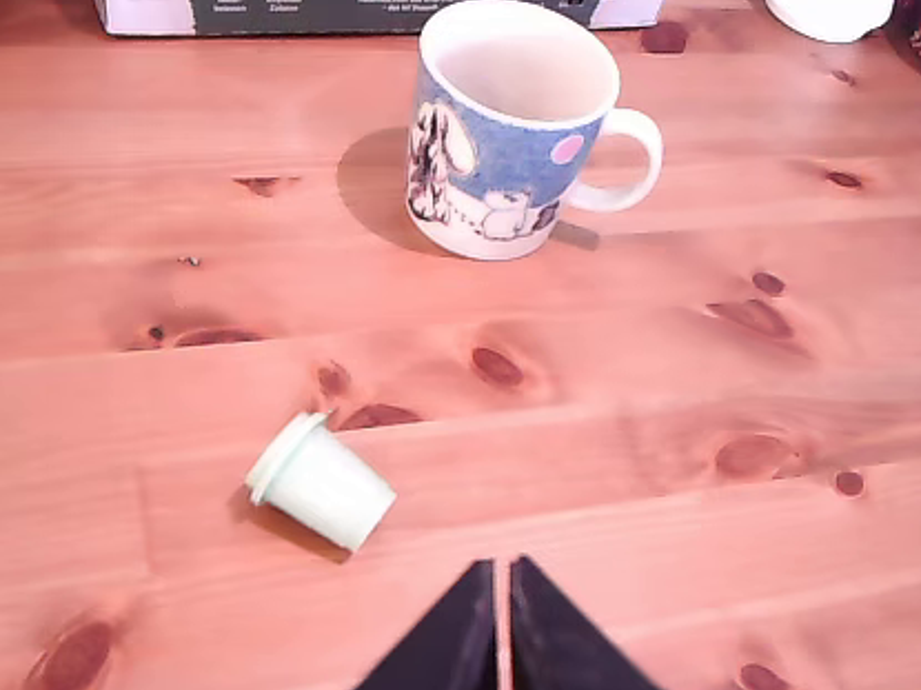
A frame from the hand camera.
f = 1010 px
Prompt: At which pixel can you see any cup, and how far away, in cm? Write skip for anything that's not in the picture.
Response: (x=511, y=127), 38.1 cm

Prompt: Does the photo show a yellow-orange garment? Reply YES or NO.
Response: NO

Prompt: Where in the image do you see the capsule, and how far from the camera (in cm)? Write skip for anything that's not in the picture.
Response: (x=320, y=478), 33.0 cm

